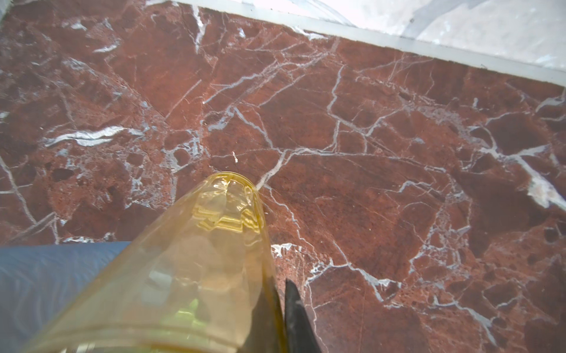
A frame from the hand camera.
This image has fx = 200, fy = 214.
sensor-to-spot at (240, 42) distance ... 0.234 m.
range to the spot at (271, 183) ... 0.201 m.
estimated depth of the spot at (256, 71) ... 0.225 m.
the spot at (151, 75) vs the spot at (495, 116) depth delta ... 0.048 m.
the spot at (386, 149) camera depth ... 0.195 m.
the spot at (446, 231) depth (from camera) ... 0.177 m.
